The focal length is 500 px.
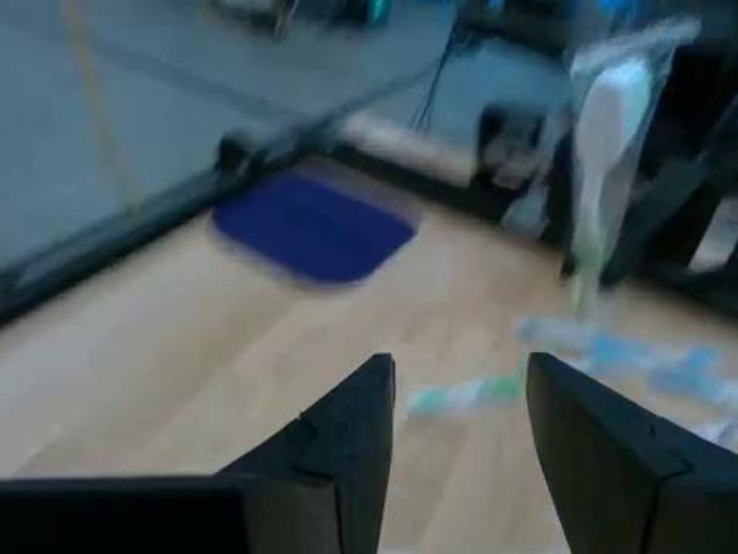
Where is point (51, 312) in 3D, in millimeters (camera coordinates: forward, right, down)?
(423, -253, 29)

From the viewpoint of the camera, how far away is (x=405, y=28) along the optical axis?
4.931 metres

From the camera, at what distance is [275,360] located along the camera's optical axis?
40.7cm

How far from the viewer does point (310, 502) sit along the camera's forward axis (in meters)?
0.050

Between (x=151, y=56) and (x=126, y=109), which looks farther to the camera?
(x=151, y=56)

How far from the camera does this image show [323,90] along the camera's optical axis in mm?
3355

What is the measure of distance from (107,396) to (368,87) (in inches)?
135.87

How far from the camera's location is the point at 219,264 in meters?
0.493

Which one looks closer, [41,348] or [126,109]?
[41,348]

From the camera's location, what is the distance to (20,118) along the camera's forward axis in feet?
8.316

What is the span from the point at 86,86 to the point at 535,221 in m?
3.103

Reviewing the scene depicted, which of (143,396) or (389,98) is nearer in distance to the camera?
(143,396)

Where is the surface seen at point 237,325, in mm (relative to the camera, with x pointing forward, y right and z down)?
(434, -109, 41)

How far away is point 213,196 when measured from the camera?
0.562 meters

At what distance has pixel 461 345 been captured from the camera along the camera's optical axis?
443mm

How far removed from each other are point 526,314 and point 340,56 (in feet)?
12.908

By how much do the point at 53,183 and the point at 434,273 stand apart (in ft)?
6.971

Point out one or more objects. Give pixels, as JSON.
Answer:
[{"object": "lifted toothbrush", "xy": [605, 146]}]
